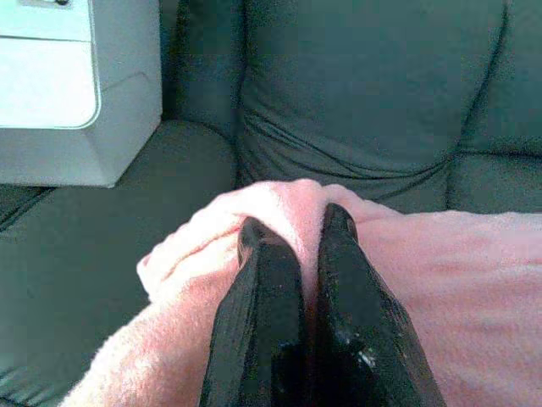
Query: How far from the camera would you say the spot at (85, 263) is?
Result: 35.0 centimeters.
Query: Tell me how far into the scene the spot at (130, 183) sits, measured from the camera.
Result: 48.9 centimeters.
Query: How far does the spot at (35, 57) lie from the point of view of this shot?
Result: 31.4 centimeters.
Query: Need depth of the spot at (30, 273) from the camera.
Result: 32.3 centimeters.
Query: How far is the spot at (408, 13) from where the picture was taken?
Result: 65.2 centimeters.
